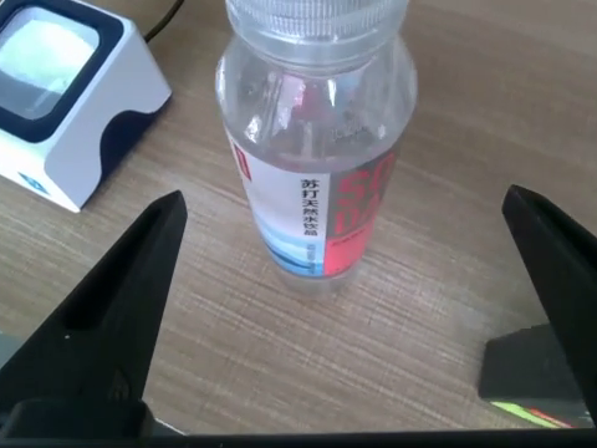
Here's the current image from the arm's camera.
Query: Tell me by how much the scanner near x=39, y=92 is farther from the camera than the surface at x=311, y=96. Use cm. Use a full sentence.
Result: Behind the surface at x=311, y=96, at a greater camera distance, sits the scanner near x=39, y=92, by 14.1 centimetres.
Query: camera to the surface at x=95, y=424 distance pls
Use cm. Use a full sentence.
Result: From where the picture was taken, the surface at x=95, y=424 is about 6.2 centimetres away.
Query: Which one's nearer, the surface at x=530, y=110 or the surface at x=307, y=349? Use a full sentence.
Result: In this photo, of the surface at x=530, y=110 and the surface at x=307, y=349, the one closer to the camera is the surface at x=307, y=349.
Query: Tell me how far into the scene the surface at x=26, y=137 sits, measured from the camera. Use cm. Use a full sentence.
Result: The camera sees the surface at x=26, y=137 at a depth of 22.1 centimetres.
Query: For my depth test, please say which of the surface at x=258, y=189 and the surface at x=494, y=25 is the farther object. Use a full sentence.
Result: Of the surface at x=258, y=189 and the surface at x=494, y=25, the one sitting further away is the surface at x=494, y=25.
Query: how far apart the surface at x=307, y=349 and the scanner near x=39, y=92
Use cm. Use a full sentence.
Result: Between the surface at x=307, y=349 and the scanner near x=39, y=92, the distance is 20.8 centimetres.
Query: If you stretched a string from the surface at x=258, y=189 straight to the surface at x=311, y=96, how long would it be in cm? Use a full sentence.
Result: A string stretched from the surface at x=258, y=189 to the surface at x=311, y=96 would measure 4.5 centimetres.
